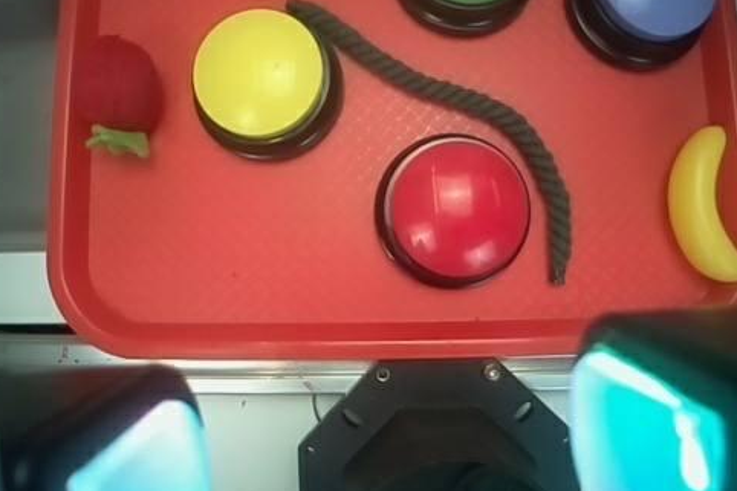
Width-wise, the red button at (453, 208) comes in at 3.1 inches.
The red tray at (237, 283) and the yellow button at (262, 75) sit about 4.5 inches from each other.
The segment joining the red button at (453, 208) and the toy banana at (708, 208) has a length of 5.5 inches.
